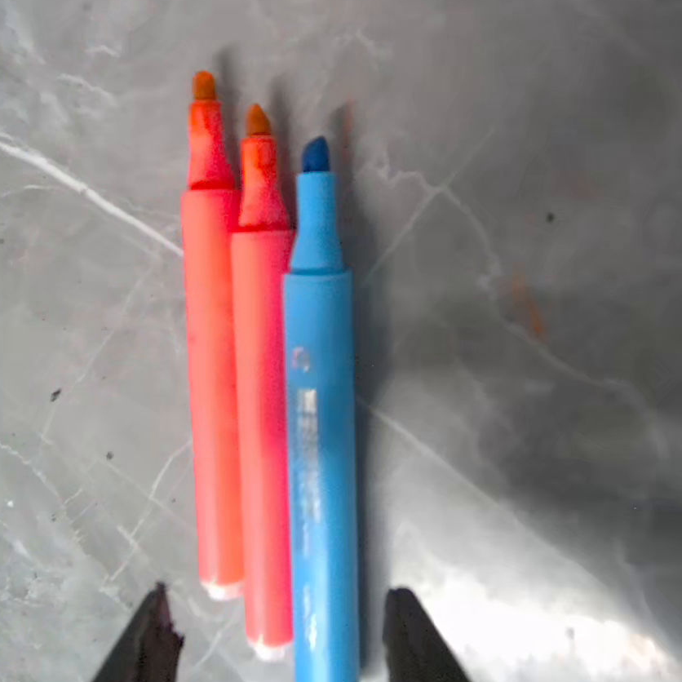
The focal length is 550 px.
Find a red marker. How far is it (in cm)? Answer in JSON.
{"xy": [263, 241], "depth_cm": 12.0}
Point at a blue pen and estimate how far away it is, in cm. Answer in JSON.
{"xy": [316, 288], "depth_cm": 11.2}
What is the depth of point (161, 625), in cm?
8.2
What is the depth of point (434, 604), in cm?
12.1
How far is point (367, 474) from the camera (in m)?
0.13
